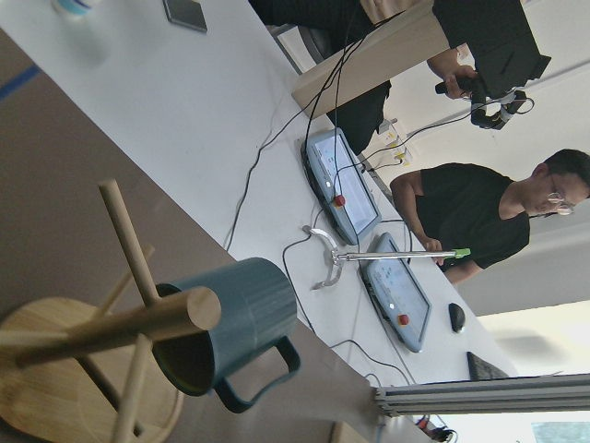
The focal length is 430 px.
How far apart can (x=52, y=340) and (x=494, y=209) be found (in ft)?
5.44

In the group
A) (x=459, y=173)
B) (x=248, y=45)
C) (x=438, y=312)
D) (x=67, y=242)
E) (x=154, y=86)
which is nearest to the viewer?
(x=67, y=242)

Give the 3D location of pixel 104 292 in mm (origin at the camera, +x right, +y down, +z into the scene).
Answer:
(-224, 80, 503)

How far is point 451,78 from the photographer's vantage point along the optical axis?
117.1 cm

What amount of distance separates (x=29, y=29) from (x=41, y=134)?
236 millimetres

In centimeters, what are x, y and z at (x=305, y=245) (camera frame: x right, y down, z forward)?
(2.4, 4.9, 100.8)

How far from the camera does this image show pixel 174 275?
0.58 meters

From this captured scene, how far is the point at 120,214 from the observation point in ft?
0.81

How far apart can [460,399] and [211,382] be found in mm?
614

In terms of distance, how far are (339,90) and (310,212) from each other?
1.070ft

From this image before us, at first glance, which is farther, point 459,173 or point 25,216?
point 459,173

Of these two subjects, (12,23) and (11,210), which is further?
(12,23)

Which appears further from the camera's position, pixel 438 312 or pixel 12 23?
pixel 438 312

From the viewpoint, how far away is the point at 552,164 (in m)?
1.49

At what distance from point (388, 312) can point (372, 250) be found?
0.18 meters

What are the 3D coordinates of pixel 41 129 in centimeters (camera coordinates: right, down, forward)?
(-29.7, -11.0, 49.9)

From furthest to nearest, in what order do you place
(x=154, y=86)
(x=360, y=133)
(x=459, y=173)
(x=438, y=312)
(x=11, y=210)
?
(x=459, y=173) > (x=438, y=312) > (x=360, y=133) > (x=154, y=86) > (x=11, y=210)

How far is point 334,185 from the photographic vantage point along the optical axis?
3.673 ft

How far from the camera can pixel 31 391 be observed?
0.41 m

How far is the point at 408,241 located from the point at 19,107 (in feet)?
3.94

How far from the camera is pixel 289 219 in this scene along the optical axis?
0.99m

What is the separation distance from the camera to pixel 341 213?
1099 millimetres

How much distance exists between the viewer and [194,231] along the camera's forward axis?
2.076 ft
